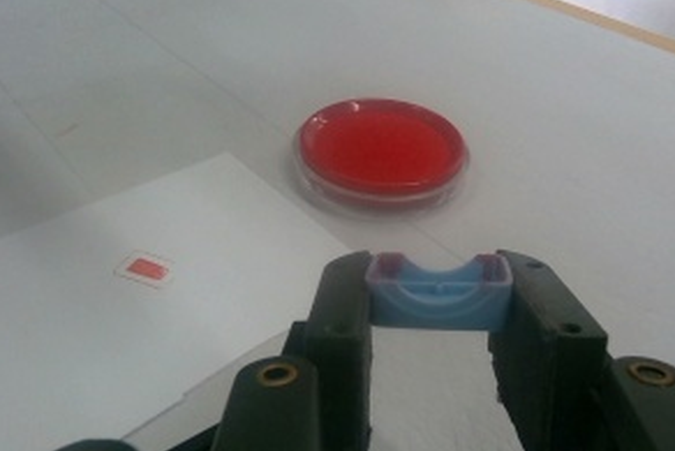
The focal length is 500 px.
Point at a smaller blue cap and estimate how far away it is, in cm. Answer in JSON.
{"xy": [435, 292], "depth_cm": 8.1}
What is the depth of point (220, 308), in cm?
17.2
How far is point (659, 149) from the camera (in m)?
0.273
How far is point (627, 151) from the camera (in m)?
0.268
